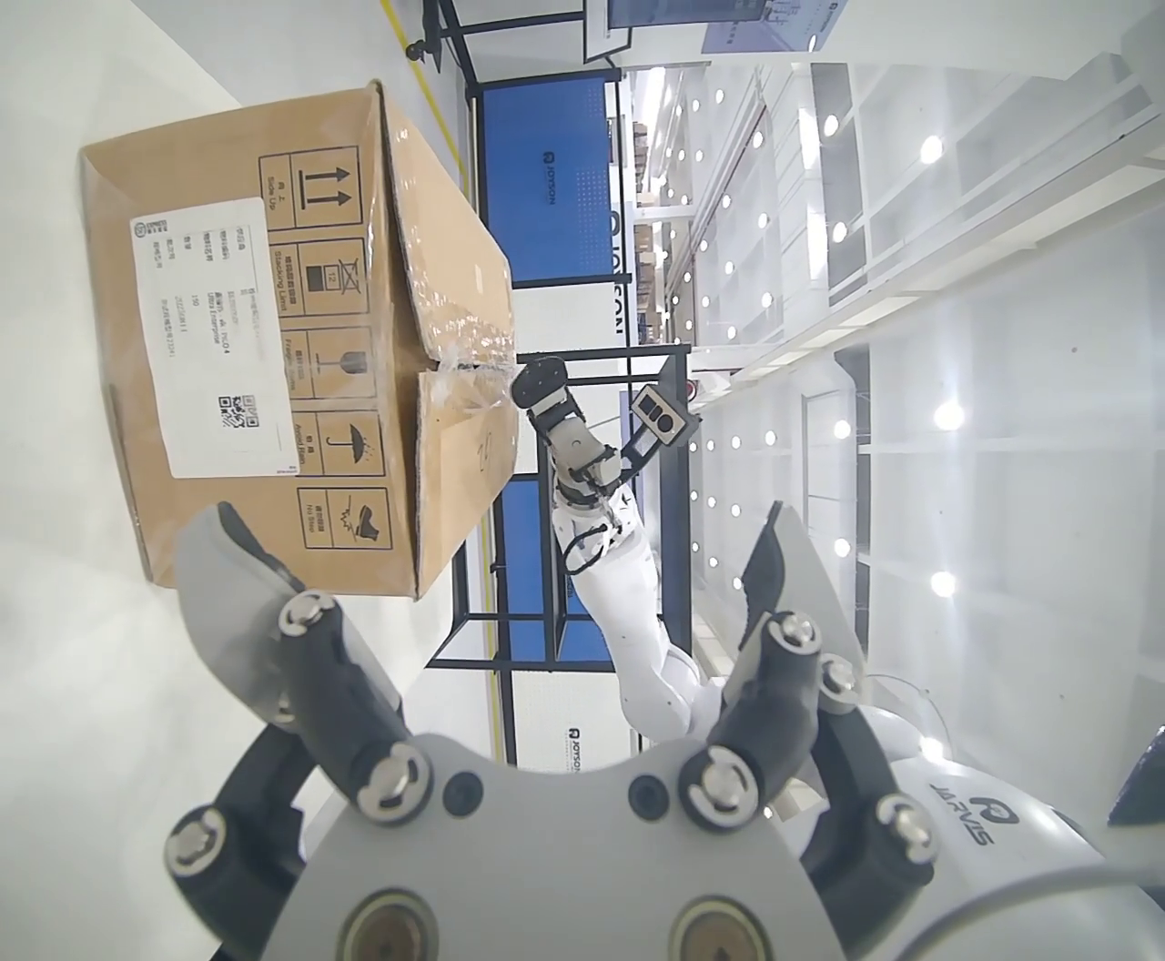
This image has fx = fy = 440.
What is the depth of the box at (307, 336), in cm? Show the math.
Actual size ≈ 23.2 cm
Edges: (280, 103), (337, 592)
Size in the image = √((337 − 280)² + (592 − 103)²) = 492 px
Depth = focal length × actual size / size in the image = 440 × 23.2 / 492 = 20.7 cm
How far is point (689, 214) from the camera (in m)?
4.959
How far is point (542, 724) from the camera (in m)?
3.327
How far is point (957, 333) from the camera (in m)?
3.655
